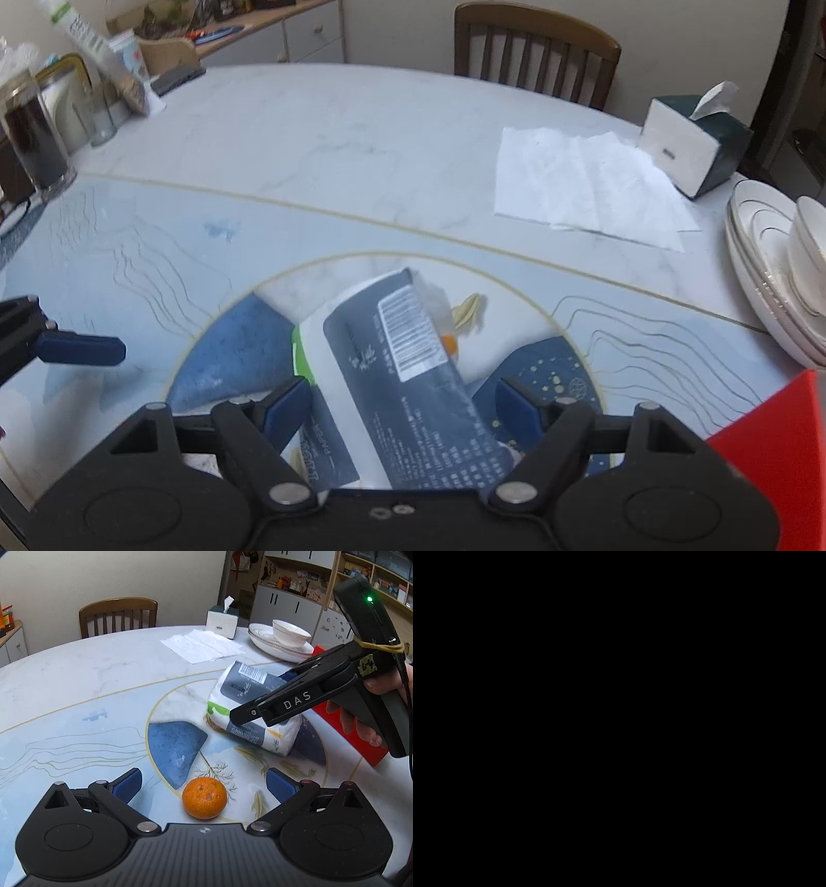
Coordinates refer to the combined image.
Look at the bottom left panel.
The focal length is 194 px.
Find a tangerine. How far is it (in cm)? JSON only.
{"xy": [204, 798], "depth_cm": 13.8}
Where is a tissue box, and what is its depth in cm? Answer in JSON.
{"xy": [222, 622], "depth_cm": 47.6}
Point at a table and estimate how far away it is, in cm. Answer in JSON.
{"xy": [77, 680], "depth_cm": 27.5}
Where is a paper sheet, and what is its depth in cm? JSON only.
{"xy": [204, 645], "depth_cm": 42.8}
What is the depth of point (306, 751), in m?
0.23
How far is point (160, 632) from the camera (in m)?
0.48
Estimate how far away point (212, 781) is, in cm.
15.0
